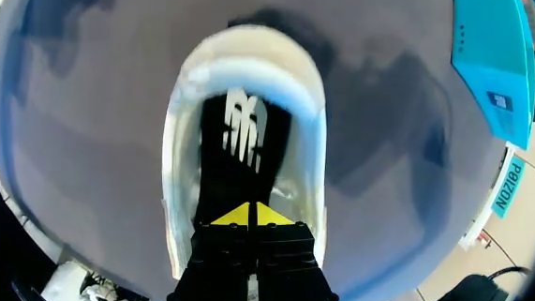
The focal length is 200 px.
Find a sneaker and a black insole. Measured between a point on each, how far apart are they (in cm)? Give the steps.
Sneaker: at (244, 142), depth ≈ 12.8 cm
Black insole: at (235, 179), depth ≈ 13.4 cm
Difference across the image ≈ 2.7 cm
Depth difference = 13.4 - 12.8 = 0.6 cm
Total distance = √(difference across the image² + depth difference²) = √(2.7² + 0.6²) = 2.8 cm
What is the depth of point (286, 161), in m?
0.13
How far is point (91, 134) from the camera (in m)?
0.17
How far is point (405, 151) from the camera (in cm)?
19.2
